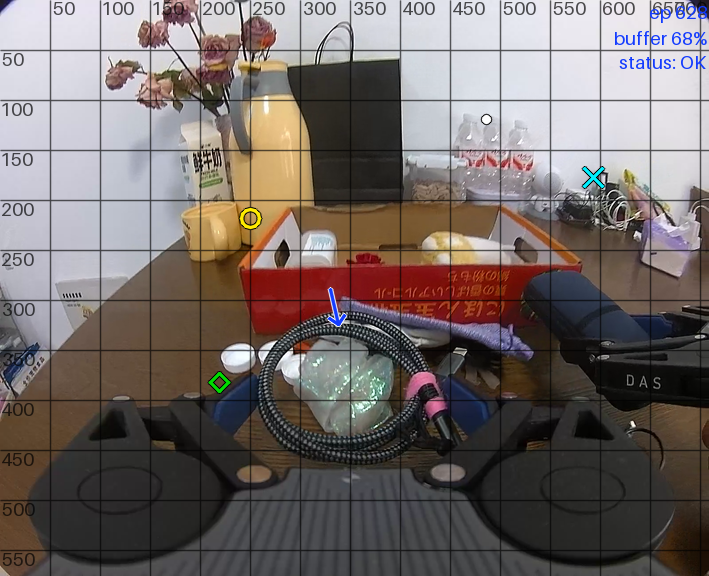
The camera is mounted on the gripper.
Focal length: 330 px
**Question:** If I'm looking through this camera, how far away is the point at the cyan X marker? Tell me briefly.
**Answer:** Depth: 67.7 centimetres.

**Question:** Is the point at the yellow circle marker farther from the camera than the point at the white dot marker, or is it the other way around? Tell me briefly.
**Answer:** The point at the white dot marker, by depth.

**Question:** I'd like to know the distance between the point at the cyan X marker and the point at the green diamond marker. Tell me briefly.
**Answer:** About 95.6 centimetres apart.

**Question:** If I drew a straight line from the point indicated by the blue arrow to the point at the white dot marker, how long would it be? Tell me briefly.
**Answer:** Estimated: 70.7 centimetres.

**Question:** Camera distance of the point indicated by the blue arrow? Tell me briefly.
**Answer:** Its depth is about 16.6 centimetres.

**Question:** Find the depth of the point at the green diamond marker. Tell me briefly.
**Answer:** It's roughly 25.5 centimetres from the lens.

